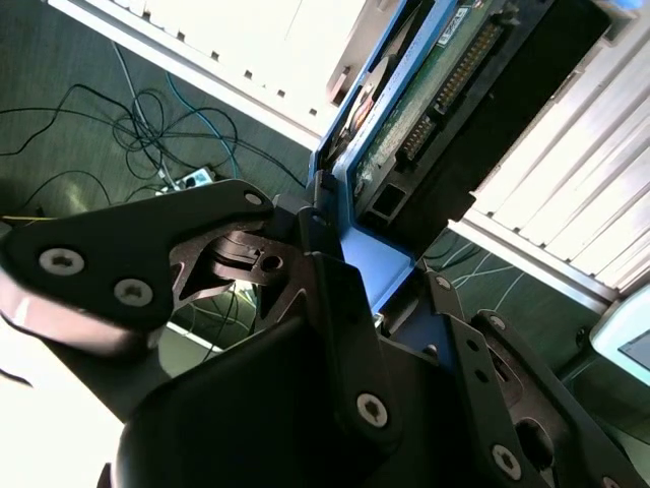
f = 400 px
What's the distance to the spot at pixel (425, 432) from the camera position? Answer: 7.7 cm
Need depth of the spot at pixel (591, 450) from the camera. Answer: 8.9 cm
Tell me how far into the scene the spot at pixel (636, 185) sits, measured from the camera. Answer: 43.7 cm
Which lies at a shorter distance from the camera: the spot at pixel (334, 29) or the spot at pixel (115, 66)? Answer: the spot at pixel (334, 29)
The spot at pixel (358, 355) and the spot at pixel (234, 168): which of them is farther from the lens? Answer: the spot at pixel (234, 168)
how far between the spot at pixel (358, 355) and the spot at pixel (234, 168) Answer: 141.5 cm
